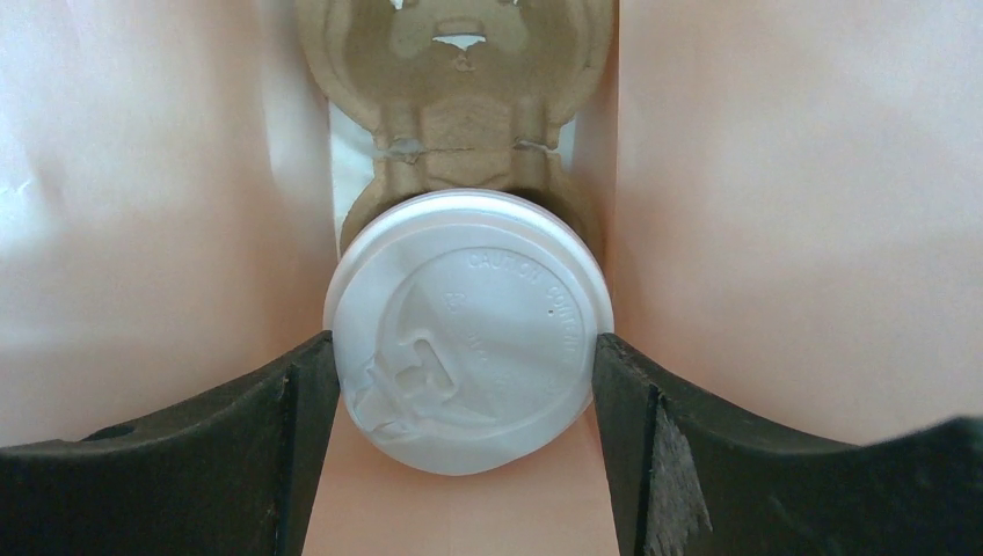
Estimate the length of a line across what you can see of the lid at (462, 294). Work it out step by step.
Actual size: about 8.8 cm
Edges: (437, 192), (505, 463)
Size in the image = sqrt((505 - 437)^2 + (463 - 192)^2) = 279 px
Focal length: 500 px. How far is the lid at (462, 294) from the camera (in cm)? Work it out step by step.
Depth = focal length * actual size / size in the image = 500 * 8.8 / 279 = 15.8 cm
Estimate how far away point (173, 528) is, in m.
0.07
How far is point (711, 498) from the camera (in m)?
0.07
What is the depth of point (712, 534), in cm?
7.1
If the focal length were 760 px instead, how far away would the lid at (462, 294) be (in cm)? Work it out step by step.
Depth = focal length * actual size / size in the image = 760 * 8.8 / 279 = 24.0 cm
